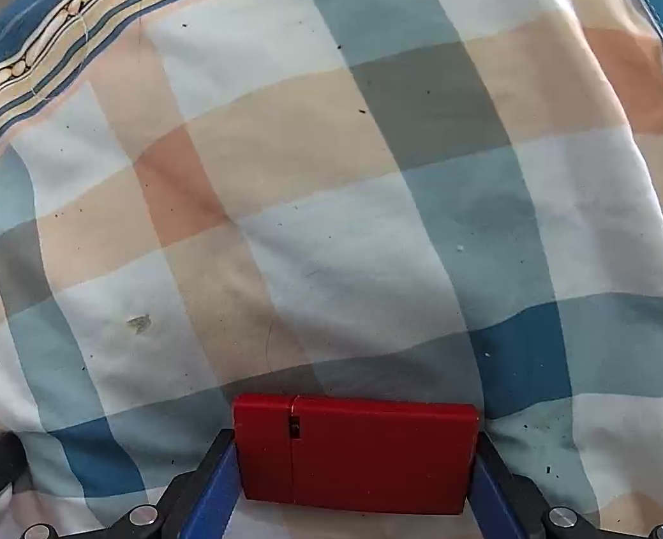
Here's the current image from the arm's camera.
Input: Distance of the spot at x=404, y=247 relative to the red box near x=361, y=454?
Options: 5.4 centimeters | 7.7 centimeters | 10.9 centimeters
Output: 5.4 centimeters
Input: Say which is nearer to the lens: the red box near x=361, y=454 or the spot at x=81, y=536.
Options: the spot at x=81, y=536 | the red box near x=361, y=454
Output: the spot at x=81, y=536
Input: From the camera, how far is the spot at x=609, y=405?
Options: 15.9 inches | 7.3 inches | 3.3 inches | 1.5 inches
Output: 3.3 inches
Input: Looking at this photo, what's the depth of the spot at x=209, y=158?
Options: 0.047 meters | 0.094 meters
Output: 0.094 meters
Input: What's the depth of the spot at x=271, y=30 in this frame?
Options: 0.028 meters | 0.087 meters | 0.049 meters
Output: 0.087 meters
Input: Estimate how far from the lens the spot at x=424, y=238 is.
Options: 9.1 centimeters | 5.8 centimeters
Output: 9.1 centimeters
